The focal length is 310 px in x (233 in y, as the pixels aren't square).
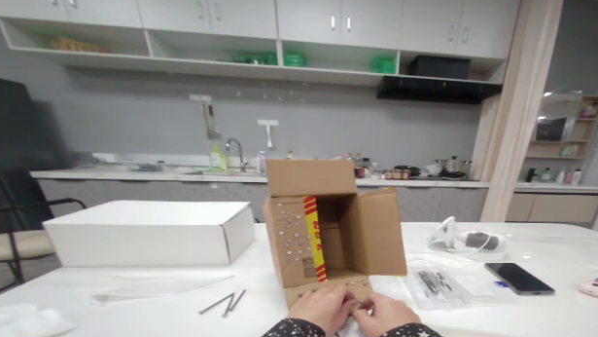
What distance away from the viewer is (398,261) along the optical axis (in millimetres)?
460

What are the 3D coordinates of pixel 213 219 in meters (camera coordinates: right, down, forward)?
(-0.186, 0.156, 0.737)

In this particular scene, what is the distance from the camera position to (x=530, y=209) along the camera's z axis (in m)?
2.635

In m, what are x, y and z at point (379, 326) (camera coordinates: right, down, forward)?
(0.096, 0.265, 0.331)

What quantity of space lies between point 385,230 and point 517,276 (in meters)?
0.369

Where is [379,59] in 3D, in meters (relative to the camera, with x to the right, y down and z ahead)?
(0.596, -0.966, 2.473)

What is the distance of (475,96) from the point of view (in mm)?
2545

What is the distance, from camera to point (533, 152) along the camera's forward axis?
269.2 centimetres

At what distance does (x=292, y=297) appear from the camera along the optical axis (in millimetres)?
461

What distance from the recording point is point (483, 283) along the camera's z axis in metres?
0.499

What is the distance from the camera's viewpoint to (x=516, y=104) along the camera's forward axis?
2101 mm

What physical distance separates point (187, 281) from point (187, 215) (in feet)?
0.668

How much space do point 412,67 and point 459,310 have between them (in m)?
2.446

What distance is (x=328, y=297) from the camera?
38.8cm

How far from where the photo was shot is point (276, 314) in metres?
0.469

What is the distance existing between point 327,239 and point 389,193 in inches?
9.93

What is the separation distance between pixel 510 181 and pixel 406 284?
6.634 feet
